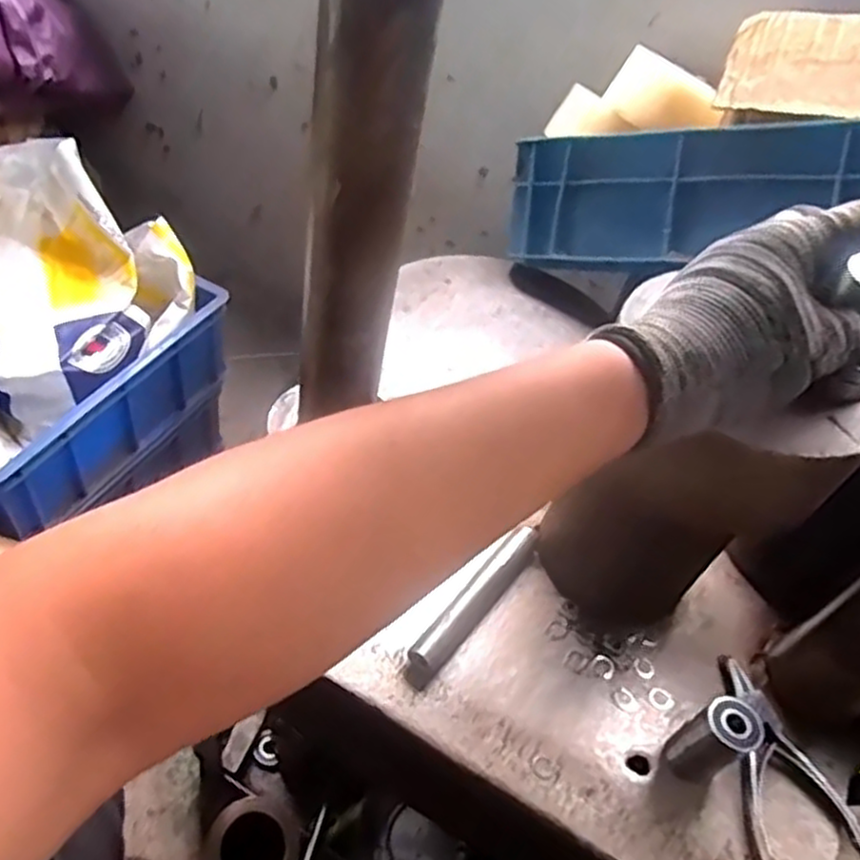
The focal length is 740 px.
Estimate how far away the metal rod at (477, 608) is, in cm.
53.5
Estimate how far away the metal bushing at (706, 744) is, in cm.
45.7
